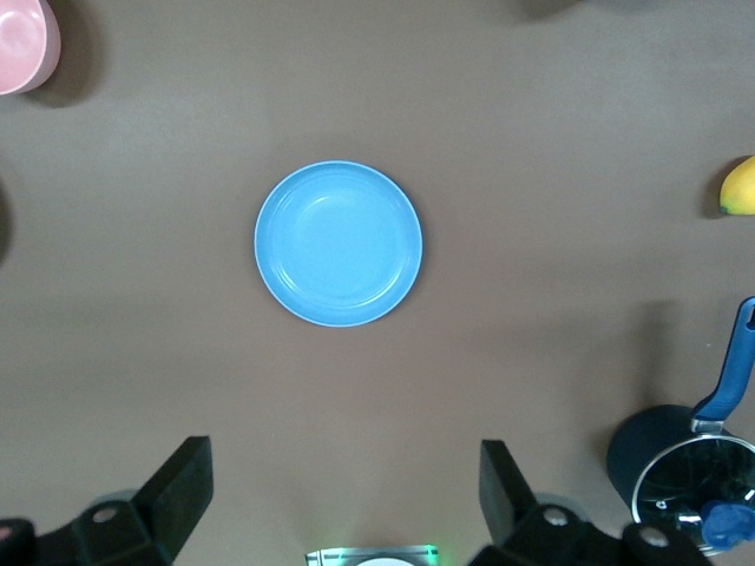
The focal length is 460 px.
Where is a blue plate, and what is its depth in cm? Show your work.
Position in the image: (336, 235)
Edges: (255, 243), (421, 243)
Span in pixels = 421 - 255 = 166 px
Physical span: about 19.7 cm
Depth = focal length * physical span / span in pixels = 460 * 19.7 / 166 = 54.6 cm
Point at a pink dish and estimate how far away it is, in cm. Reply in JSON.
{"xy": [30, 34], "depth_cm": 49.7}
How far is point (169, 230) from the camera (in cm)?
55.8
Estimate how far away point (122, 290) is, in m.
0.577
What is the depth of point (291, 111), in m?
0.523
